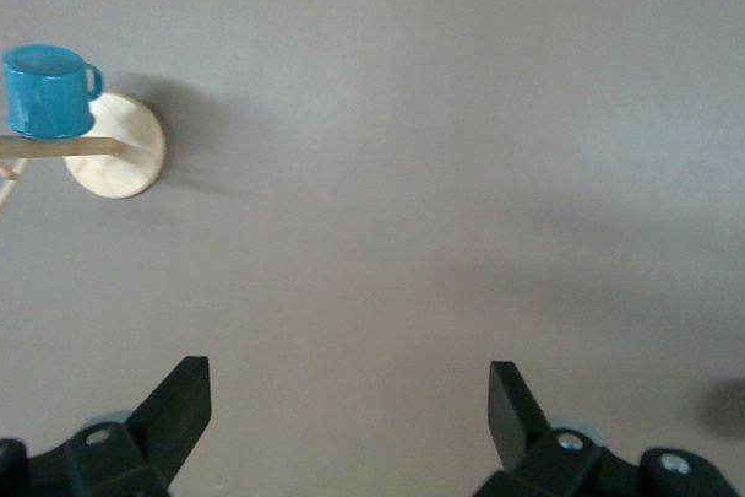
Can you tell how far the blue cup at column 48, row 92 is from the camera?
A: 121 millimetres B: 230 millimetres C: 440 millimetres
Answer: C
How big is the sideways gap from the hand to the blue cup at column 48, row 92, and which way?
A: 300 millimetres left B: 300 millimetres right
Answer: A
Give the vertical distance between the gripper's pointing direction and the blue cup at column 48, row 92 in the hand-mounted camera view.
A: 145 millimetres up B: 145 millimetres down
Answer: A
